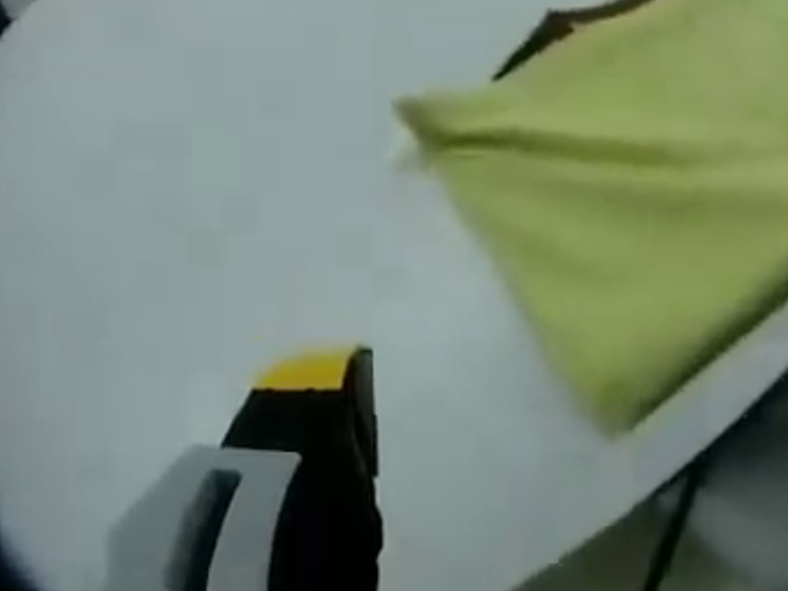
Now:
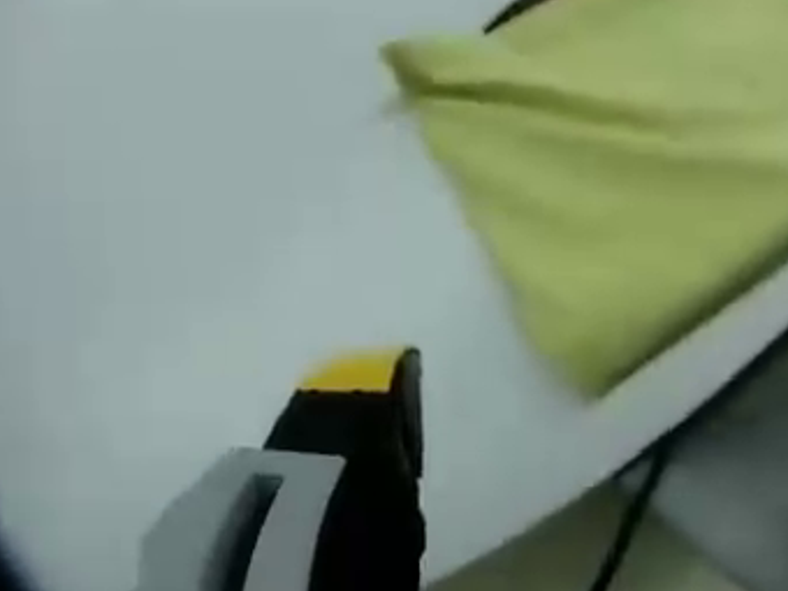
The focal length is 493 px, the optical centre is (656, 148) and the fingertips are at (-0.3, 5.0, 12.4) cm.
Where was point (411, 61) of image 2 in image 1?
[427, 115]
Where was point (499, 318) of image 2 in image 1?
[527, 361]
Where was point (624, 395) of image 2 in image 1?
[652, 426]
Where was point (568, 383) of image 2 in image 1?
[595, 418]
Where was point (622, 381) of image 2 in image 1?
[650, 413]
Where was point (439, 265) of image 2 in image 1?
[465, 313]
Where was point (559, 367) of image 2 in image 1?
[587, 404]
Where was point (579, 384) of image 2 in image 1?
[605, 418]
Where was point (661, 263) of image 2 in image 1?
[683, 296]
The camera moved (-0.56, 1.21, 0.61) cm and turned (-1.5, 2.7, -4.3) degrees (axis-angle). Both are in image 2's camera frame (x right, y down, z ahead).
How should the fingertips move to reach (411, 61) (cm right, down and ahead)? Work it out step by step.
Match in image 1: (427, 115)
Lens distortion: too large to triangulate
Depth by eye ≈ 22.7 cm
Right of the camera ≈ -12.5 cm
Down from the camera ≈ -4.5 cm
From the fingertips = (right, down, depth) - fingertips = (-12.5, -4.5, 22.7) - (-0.3, 5.0, 12.4) = (-12.2, -9.5, 10.3) cm
Between the fingers? no
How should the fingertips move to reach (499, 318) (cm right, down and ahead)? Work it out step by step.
Match in image 1: (527, 361)
Lens distortion: too large to triangulate
Depth by eye ≈ 19.0 cm
Right of the camera ≈ -6.6 cm
Down from the camera ≈ 7.1 cm
From the fingertips = (right, down, depth) - fingertips = (-6.6, 7.1, 19.0) - (-0.3, 5.0, 12.4) = (-6.3, 2.1, 6.6) cm
Between the fingers? no
